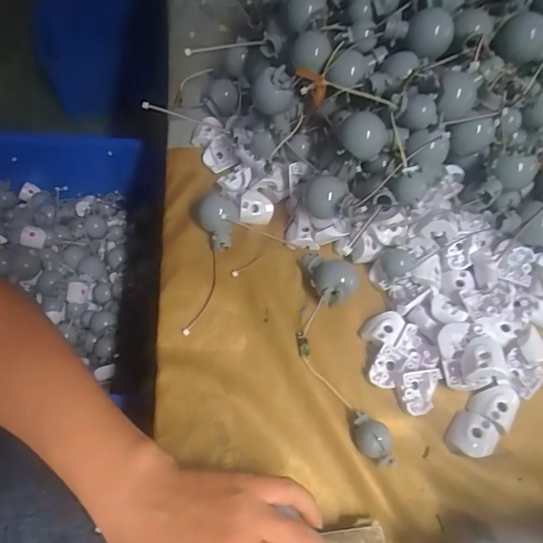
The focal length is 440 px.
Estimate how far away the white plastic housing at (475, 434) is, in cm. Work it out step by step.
Opposite edges: (448, 425), (496, 444)
Actual size ~ 3.8 cm
Size in pixels = sqrt((496 - 448)**2 + (444 - 425)**2) = 52 px
Depth = focal length * actual size / size in pixels = 440 * 3.8 / 52 = 32.2 cm
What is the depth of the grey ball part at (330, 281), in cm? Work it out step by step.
Opposite edges: (303, 268), (356, 268)
Actual size ~ 4.5 cm
Size in pixels = 356 - 303 = 53 px
Depth = focal length * actual size / size in pixels = 440 * 4.5 / 53 = 37.4 cm
